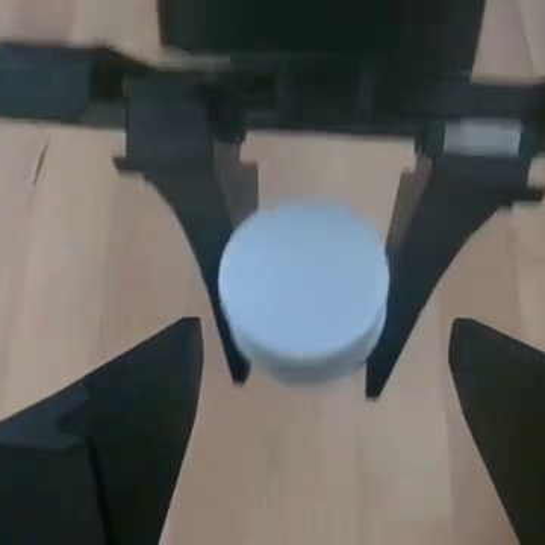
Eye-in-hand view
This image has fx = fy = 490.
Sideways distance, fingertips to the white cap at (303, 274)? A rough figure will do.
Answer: 5 millimeters left
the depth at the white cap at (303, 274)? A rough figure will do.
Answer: about 110 millimeters
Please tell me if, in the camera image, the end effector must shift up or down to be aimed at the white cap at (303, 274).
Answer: up
